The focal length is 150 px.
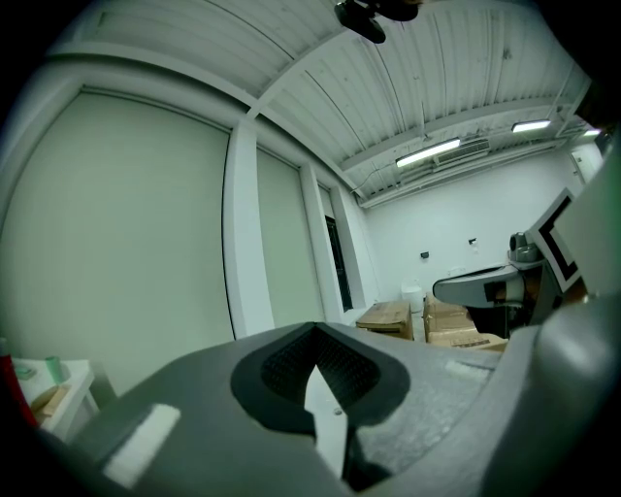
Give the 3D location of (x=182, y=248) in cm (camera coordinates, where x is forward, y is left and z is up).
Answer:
(67.3, 73.4, 0.3)

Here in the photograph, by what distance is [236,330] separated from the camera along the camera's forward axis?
30.56 inches

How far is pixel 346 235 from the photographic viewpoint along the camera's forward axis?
228.6 centimetres

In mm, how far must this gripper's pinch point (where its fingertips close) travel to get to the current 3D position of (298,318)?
1237

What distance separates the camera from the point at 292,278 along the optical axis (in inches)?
50.90

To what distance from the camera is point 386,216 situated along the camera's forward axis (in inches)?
123.36

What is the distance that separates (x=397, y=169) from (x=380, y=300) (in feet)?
8.761

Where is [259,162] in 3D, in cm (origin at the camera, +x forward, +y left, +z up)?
(131.1, 53.2, 88.4)

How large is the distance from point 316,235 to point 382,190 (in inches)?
99.13

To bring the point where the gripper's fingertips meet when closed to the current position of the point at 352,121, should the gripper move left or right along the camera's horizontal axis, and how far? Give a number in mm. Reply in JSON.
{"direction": "right", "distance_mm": 515}

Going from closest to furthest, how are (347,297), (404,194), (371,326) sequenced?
(371,326) → (347,297) → (404,194)

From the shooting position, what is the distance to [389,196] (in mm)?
2879

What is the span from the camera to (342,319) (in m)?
1.431

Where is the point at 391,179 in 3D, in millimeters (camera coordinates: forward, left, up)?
(2814, -1753, 1557)

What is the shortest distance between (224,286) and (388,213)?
343.7 centimetres

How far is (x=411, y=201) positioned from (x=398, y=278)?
1746 mm

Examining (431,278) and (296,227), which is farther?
(431,278)

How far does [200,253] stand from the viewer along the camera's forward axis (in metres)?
0.754

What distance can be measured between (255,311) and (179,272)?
1.588ft

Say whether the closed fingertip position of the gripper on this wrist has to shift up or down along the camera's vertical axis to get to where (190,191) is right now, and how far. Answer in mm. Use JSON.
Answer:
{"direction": "up", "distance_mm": 434}

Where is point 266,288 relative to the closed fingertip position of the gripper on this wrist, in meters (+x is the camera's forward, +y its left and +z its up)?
(0.790, 0.302, -0.200)

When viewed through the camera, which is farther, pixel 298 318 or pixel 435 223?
pixel 435 223

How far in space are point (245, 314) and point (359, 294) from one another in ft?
5.819

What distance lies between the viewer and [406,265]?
2834 mm

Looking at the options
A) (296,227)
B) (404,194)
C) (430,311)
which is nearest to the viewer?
(430,311)

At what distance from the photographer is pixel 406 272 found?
111.17 inches

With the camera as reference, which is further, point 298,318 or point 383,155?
point 383,155
